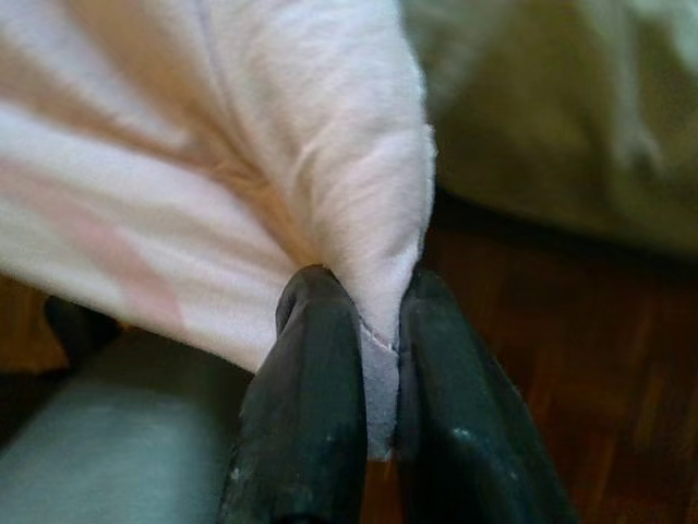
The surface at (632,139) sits 23.7 centimeters from the camera.
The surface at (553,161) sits 26.0 centimeters from the camera.
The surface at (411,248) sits 7.8 centimeters from the camera.
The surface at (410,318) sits 7.1 centimeters from the camera.
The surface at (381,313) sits 7.5 centimeters from the camera.
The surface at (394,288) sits 7.6 centimeters from the camera.
